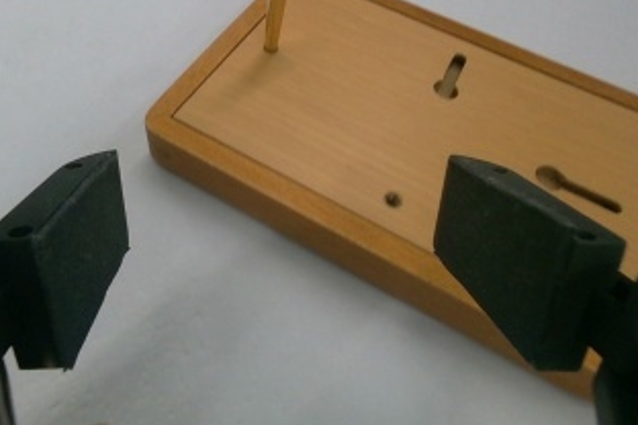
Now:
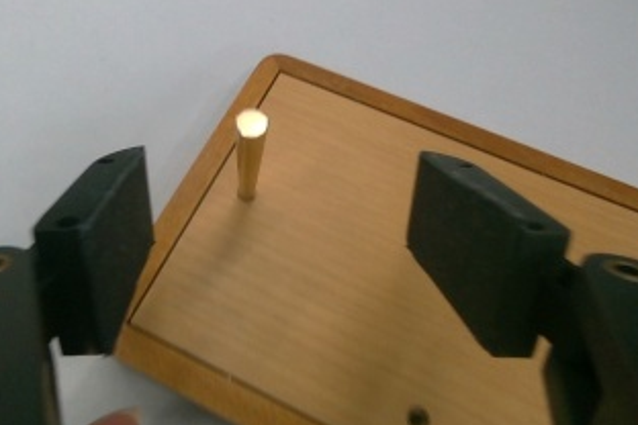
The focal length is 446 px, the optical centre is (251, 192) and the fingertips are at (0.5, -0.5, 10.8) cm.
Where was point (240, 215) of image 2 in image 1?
[264, 61]
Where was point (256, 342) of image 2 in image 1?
[271, 139]
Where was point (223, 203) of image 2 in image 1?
[251, 52]
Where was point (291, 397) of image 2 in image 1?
[295, 175]
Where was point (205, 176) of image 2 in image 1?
[238, 34]
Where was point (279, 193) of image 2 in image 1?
[298, 51]
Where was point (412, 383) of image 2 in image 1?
[391, 177]
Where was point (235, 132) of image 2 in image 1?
[264, 8]
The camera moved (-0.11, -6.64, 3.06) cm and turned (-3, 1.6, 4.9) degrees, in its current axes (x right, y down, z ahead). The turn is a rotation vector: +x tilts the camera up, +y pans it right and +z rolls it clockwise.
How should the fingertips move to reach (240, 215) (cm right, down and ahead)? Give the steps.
In image 1: (264, 61)
Lens distortion: small
Corrected for the turn = (264, 61) rotated by (3, -1.6, -4.9) degrees = (239, 35)
Shift in y = 35 - 215 = -180 px
Pixels from centre = 35 - 192 = -157 px
Depth = (focal length × move down - pixels from centre × move ahead) / shift = (446 × (-6.64) - (-157) × 3.06) / (-180) = (-2961.44 - (-480.42)) / (-180) = -2481.02 / (-180) = 13.8 cm
Right of the camera = (x - centre x) × depth / focal length = (240 - 251) × 13.8 / 446 = -0.3 cm
Down from the camera = (y - centre y) × depth / focal length = (215 - 192) × 13.8 / 446 = 0.7 cm
From the fingertips = (right, down, depth) - fingertips = (-0.3, 0.7, 13.8) - (0.5, -0.5, 10.8) = (-0.8, 1.2, 3.0) cm
Would the fingertips close on that exact spot? no
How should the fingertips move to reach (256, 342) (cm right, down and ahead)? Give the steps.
In image 1: (271, 139)
Lens distortion: small
Corrected for the turn = (271, 139) rotated by (3, -1.6, -4.9) degrees = (253, 114)
Shift in y = 114 - 342 = -228 px
Pixels from centre = 114 - 192 = -78 px
Depth = (focal length × move down - pixels from centre × move ahead) / shift = (446 × (-6.64) - (-78) × 3.06) / (-228) = (-2961.44 - (-238.68)) / (-228) = -2722.76 / (-228) = 11.9 cm
Right of the camera = (x - centre x) × depth / focal length = (256 - 251) × 11.9 / 446 = 0.1 cm
Down from the camera = (y - centre y) × depth / focal length = (342 - 192) × 11.9 / 446 = 4.0 cm
From the fingertips = (right, down, depth) - fingertips = (0.1, 4.0, 11.9) - (0.5, -0.5, 10.8) = (-0.4, 4.5, 1.1) cm
Would the fingertips close on that exact spot? no
